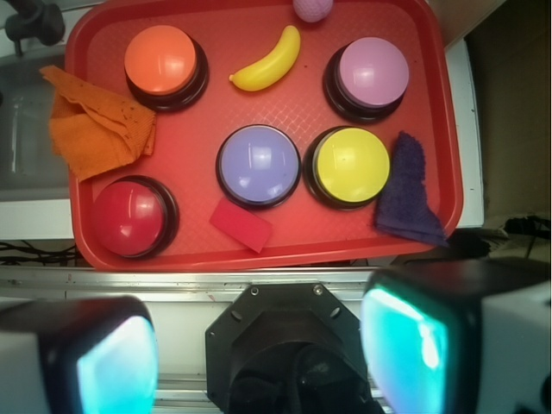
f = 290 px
Distance of point x=126, y=279 from the lens in inches?
11.3

Please tell me the depth of point x=196, y=365 as seen from the camera. Use inches.
11.3

Measure point x=297, y=109 to point x=126, y=279, straight line. Use inches.
9.9

So how far away from us is point x=256, y=217 in this picture in inches?
11.3

